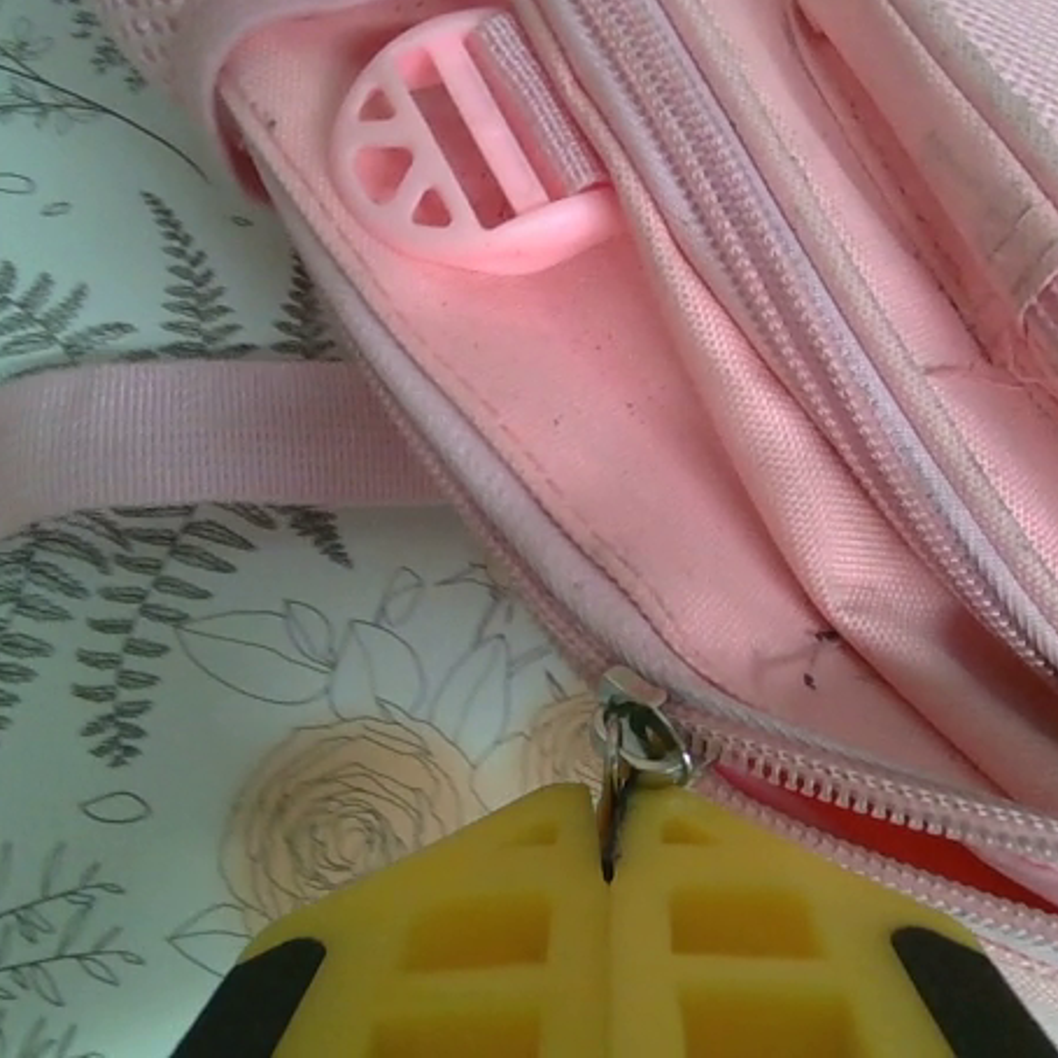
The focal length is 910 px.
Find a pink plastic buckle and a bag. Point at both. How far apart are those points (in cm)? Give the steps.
Pink plastic buckle: at (422, 92), depth: about 11.6 cm
Bag: at (837, 306), depth: about 10.5 cm
Offset in the image plane: about 5.8 cm
Depth offset = 11.6 - 10.5 = 1.1 cm
Total distance = sqrt(offset in the image plane^2 + depth offset^2) = sqrt(5.8^2 + 1.1^2) = 5.9 cm
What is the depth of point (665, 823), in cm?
8.2
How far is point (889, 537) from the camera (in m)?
0.111
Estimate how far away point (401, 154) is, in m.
0.117
